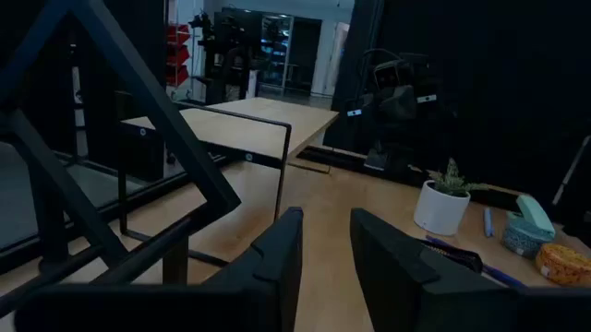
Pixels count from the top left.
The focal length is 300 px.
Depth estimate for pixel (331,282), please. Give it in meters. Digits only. 0.351
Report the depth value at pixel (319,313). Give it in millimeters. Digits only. 307
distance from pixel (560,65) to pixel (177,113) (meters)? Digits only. 0.977
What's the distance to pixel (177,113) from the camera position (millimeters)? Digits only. 232
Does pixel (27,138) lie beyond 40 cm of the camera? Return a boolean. False
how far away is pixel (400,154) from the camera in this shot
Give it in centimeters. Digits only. 71.7
